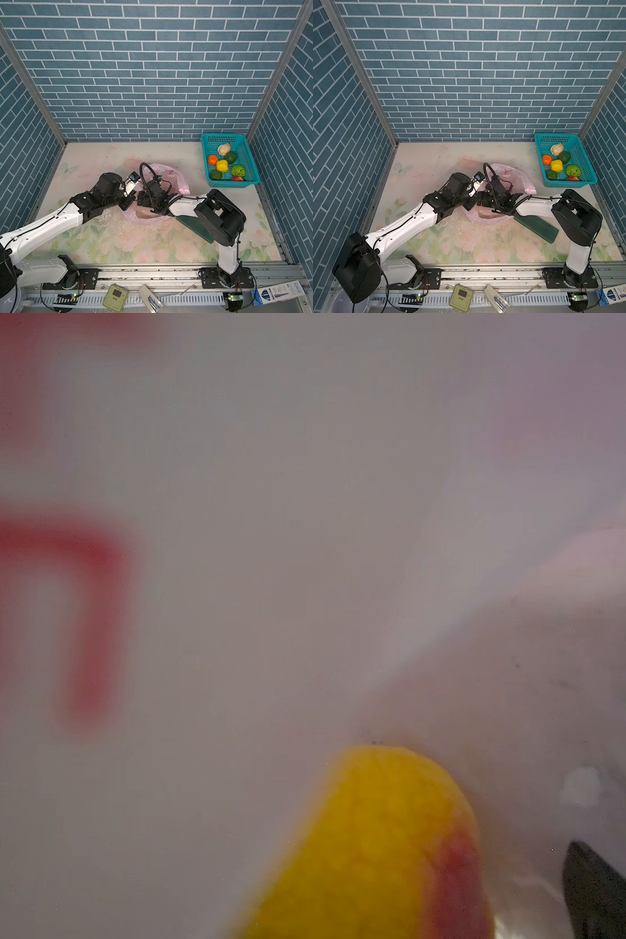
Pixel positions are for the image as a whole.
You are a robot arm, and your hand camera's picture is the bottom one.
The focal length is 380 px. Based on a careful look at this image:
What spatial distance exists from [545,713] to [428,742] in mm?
36

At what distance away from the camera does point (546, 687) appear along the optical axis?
95mm

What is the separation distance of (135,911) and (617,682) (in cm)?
22.0

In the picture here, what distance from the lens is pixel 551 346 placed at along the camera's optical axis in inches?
4.45

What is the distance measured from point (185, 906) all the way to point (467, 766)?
7.7 cm

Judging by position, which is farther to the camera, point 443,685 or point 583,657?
point 443,685

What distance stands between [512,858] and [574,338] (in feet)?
0.48

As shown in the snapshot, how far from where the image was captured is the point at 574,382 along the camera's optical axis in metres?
0.11

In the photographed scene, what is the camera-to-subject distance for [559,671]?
0.308 feet

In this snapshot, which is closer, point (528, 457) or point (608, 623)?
point (608, 623)

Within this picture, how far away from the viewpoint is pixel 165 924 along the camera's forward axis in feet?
0.24

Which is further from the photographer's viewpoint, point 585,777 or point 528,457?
point 528,457

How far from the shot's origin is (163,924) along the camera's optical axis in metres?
0.07

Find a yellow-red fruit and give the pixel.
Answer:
(365, 855)

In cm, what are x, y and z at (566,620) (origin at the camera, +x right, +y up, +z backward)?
(7.1, 0.2, -9.5)

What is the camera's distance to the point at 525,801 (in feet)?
0.31

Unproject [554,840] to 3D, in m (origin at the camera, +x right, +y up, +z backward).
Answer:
(0.064, -0.054, -0.088)

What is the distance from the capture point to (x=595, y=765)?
0.09 m
